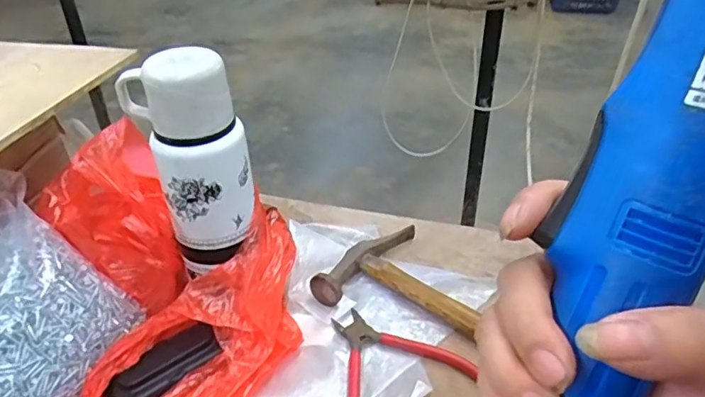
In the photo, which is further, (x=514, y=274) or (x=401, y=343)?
(x=401, y=343)

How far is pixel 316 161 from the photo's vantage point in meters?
2.293

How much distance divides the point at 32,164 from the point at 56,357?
19.6 centimetres

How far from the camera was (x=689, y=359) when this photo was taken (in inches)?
5.96

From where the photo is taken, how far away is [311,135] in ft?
7.534

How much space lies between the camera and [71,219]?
1.592ft

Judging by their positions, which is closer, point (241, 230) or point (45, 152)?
point (241, 230)

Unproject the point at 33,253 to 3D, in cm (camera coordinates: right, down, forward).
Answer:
(-25.8, 4.4, 44.3)

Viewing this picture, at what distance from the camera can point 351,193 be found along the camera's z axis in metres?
2.003

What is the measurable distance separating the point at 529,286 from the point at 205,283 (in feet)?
1.132

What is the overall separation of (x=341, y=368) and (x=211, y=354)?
113mm

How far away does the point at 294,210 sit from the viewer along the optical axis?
2.239 feet

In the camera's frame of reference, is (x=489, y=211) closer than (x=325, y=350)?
No

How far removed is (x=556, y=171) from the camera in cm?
248.3

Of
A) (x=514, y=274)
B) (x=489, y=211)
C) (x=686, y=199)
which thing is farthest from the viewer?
(x=489, y=211)

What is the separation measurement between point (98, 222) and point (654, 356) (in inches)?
18.72

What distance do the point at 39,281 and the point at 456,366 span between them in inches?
13.80

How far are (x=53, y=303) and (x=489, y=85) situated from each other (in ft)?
3.624

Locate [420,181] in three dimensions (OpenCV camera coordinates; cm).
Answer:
(25.2, -6.5, 204.5)

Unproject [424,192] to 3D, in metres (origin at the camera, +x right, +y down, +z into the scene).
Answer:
(0.265, -0.022, 2.018)

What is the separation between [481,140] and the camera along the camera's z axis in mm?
1401

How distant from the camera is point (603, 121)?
0.569ft

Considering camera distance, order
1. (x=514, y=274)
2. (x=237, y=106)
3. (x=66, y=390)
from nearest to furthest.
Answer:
(x=514, y=274)
(x=66, y=390)
(x=237, y=106)
